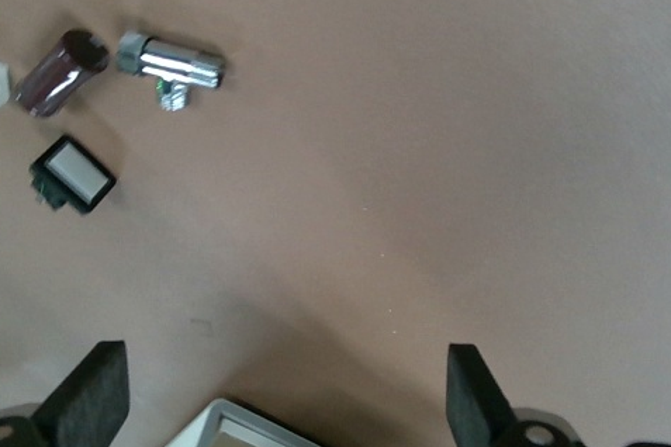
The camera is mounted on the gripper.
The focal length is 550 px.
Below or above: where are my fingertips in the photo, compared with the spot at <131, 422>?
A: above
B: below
A
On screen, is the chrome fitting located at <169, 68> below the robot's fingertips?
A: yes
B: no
B
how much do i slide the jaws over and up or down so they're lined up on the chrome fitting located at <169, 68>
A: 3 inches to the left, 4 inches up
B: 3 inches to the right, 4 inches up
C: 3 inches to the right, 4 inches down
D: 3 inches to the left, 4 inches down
A
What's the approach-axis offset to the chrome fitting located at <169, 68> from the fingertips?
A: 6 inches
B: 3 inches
A
